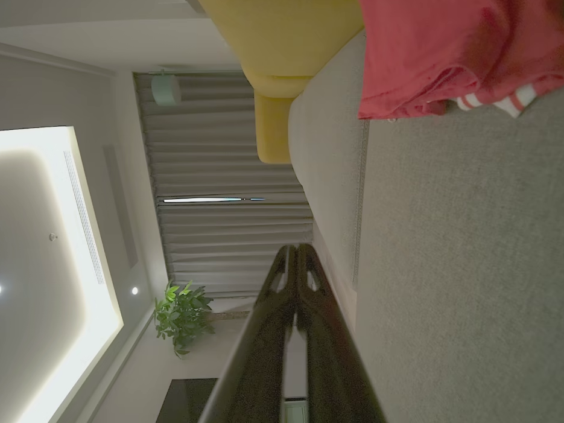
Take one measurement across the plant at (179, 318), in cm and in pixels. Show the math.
Physical size ≈ 70.3 cm
Edge pixels: (157, 336), (207, 297)
Size in pixels = sqrt((207 - 157)^2 + (336 - 297)^2) = 63 px
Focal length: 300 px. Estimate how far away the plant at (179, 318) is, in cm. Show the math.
Depth = focal length * physical size / size in pixels = 300 * 70.3 / 63 = 334.8 cm
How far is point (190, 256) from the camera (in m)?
3.995
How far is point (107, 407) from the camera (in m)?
2.672
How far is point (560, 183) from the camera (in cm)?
11.9
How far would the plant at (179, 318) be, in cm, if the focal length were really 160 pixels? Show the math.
Depth = focal length * physical size / size in pixels = 160 * 70.3 / 63 = 178.5 cm
